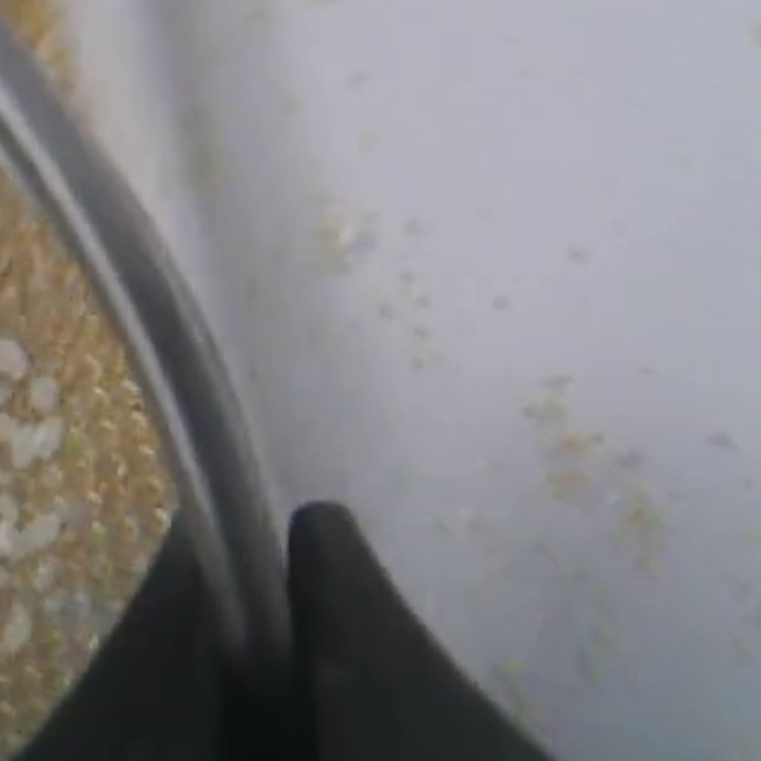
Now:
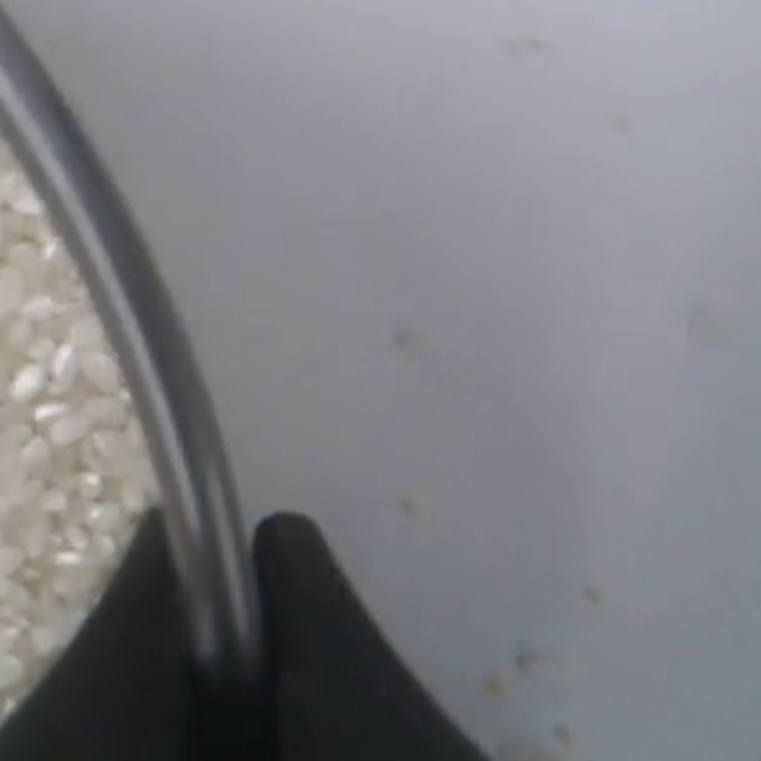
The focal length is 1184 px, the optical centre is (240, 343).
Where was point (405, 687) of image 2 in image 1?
on the gripper
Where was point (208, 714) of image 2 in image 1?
on the gripper
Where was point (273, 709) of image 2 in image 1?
on the gripper
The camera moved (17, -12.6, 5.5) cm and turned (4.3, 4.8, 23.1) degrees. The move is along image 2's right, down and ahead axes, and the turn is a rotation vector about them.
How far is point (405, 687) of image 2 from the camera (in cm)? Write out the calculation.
Match in image 1: it moves with the camera, so can't triangulate
Estimated depth ≈ 9.4 cm
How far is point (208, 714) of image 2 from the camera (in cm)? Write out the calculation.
Match in image 1: it moves with the camera, so can't triangulate
Estimated depth ≈ 9.6 cm
